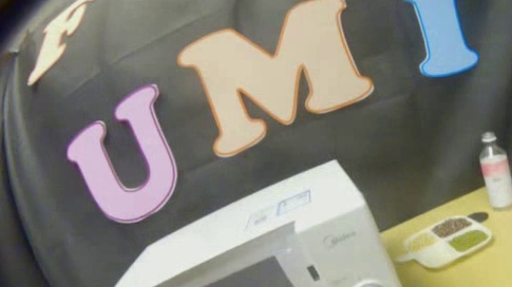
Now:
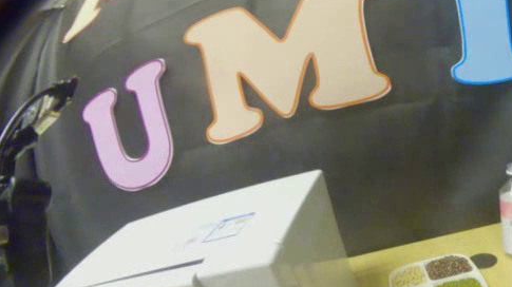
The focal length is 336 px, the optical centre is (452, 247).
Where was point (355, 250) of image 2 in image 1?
hidden
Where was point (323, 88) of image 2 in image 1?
[316, 94]
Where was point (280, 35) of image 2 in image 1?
[271, 51]
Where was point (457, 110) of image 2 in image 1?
[429, 99]
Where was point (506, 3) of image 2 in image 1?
[454, 6]
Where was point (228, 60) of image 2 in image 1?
[226, 78]
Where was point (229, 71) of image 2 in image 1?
[228, 88]
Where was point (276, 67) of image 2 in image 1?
[271, 80]
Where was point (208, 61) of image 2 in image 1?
[206, 81]
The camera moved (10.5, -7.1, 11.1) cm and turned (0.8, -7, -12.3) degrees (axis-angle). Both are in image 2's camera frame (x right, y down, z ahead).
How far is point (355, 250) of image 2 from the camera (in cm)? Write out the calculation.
Same point in image 1: hidden, so can't triangulate
Estimated depth ≈ 69.7 cm
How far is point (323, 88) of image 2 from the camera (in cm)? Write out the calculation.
Same point in image 1: (316, 94)
Lens distortion: too large to triangulate
Estimated depth ≈ 50.6 cm
